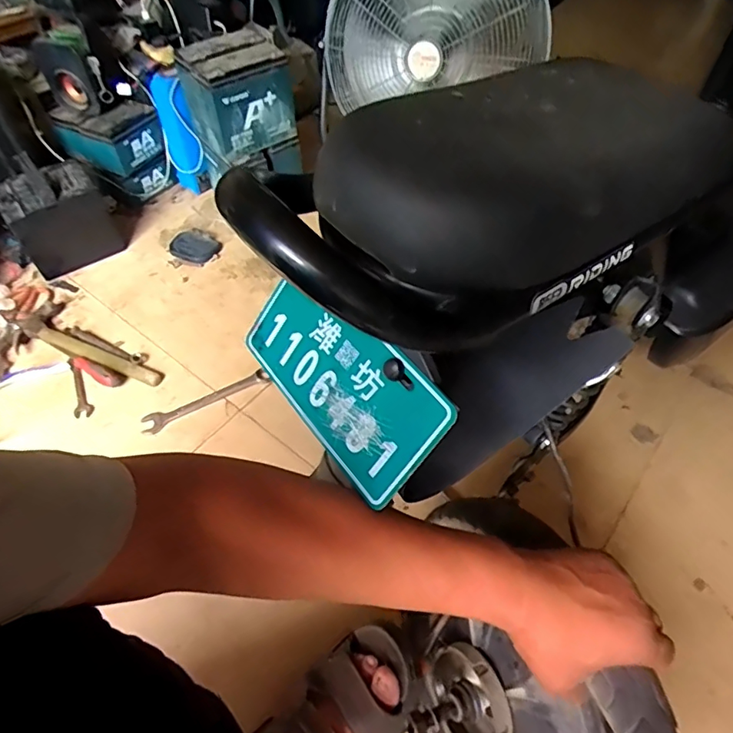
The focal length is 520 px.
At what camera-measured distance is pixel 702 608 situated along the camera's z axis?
0.73 m

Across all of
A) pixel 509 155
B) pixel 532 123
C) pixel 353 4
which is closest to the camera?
pixel 509 155

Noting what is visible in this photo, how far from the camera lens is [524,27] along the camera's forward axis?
109.0cm

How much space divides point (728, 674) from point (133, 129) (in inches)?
57.70

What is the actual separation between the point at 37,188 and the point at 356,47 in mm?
794

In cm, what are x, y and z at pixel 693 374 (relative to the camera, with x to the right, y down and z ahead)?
(60.3, 1.5, 95.5)

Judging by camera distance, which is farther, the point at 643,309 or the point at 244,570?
the point at 643,309

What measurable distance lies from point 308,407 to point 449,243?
0.18m

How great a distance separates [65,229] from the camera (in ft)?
3.54

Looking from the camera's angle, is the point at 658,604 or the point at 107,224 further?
the point at 107,224

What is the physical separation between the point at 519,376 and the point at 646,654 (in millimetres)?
211

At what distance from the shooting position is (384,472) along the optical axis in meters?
0.35

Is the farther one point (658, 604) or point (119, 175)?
point (119, 175)

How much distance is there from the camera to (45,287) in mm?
1098

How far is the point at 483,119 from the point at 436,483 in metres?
0.25

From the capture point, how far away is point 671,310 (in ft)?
2.00

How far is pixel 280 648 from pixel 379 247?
64.5 centimetres

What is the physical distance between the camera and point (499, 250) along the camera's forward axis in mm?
268

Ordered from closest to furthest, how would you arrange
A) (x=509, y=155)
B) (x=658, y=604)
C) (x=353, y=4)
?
(x=509, y=155) < (x=658, y=604) < (x=353, y=4)

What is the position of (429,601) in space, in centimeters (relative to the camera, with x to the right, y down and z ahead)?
(4.2, 15.7, 34.5)

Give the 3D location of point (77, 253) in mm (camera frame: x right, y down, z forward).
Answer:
(-631, -247, 1128)

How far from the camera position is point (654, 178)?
0.31 meters

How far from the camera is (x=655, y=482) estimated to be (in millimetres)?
843
